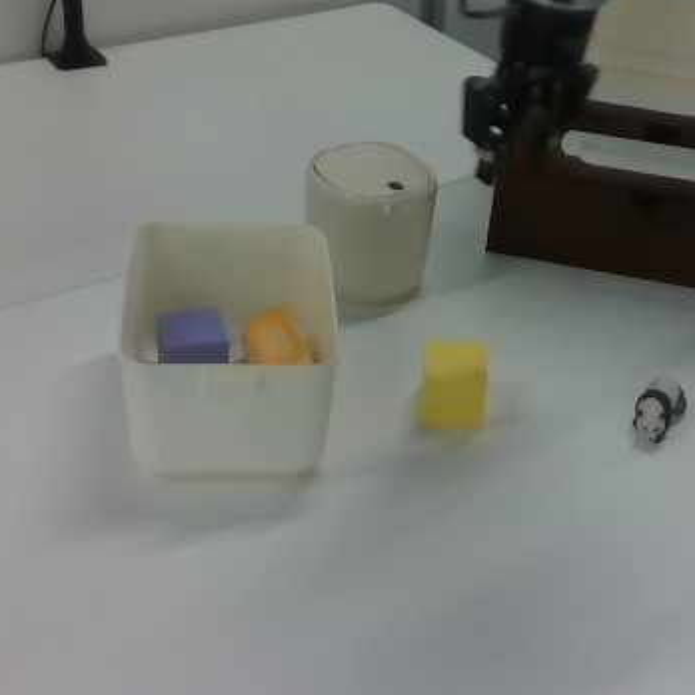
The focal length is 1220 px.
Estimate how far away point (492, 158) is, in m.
1.059
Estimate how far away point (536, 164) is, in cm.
110.5
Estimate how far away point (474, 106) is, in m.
1.017
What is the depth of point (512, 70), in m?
1.004
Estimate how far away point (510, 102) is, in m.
1.028
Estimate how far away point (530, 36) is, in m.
0.981
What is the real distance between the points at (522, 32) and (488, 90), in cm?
5.3
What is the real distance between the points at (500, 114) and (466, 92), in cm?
4.2
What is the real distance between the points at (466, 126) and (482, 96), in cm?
4.7
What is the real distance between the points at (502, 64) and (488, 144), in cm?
7.1
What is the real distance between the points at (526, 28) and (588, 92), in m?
0.120
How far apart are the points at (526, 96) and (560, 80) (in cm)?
3.5
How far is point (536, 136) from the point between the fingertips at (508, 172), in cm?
4.1
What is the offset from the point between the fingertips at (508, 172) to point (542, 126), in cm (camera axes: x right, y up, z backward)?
3.0, 4.0, 0.9
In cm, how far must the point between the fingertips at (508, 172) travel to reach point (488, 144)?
5.9
